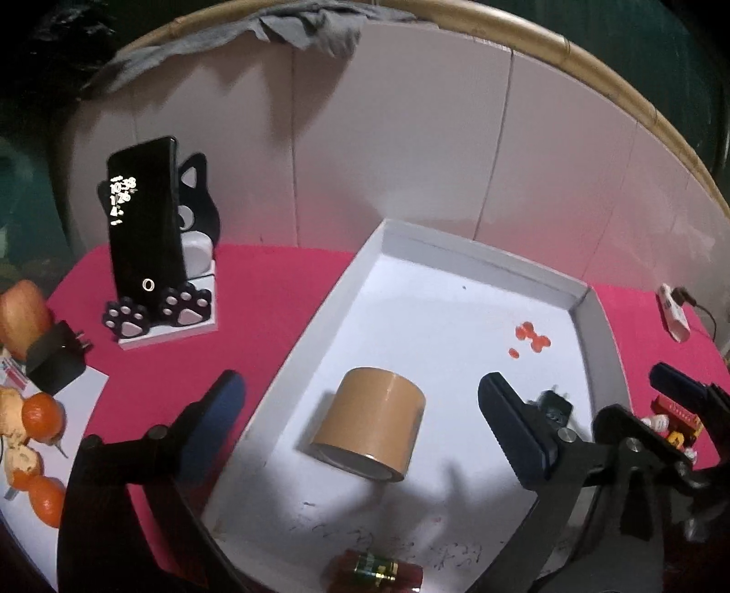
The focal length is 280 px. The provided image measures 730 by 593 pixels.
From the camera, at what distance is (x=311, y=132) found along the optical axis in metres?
0.22

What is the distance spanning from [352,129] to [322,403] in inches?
8.79

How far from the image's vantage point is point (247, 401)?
0.555 ft

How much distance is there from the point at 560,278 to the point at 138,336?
40.7 centimetres

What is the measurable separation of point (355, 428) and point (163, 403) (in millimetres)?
145

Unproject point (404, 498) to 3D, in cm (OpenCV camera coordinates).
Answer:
(2.4, 11.3, 13.0)

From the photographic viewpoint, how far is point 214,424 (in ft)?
0.26

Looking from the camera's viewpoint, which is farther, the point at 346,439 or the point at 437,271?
the point at 437,271

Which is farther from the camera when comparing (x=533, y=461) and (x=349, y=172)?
(x=349, y=172)

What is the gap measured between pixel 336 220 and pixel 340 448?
8.76 inches

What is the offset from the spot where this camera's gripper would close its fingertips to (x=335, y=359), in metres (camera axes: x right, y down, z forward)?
(-0.018, 0.009, 0.070)

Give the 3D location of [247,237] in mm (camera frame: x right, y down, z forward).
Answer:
(-128, -69, 294)

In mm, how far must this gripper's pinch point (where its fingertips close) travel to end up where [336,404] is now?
23

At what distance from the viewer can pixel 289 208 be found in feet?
0.89

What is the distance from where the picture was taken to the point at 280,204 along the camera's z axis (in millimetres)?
268

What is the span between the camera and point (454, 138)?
8.59 inches

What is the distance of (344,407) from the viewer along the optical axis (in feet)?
0.42

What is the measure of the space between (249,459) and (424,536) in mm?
106

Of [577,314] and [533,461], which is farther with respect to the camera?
[577,314]

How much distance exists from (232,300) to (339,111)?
7.63 inches

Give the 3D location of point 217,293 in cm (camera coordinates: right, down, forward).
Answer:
(-13.4, -0.5, 24.0)

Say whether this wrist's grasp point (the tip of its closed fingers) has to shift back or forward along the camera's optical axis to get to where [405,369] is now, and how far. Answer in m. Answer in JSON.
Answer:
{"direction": "forward", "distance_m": 0.068}

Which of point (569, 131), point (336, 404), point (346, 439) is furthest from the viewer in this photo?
point (569, 131)

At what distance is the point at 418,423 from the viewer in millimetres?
138

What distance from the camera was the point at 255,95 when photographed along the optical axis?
7.54 inches

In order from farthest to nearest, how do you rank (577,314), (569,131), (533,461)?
(577,314)
(569,131)
(533,461)

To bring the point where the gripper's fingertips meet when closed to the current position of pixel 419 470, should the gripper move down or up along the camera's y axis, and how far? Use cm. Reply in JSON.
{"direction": "down", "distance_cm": 6.7}
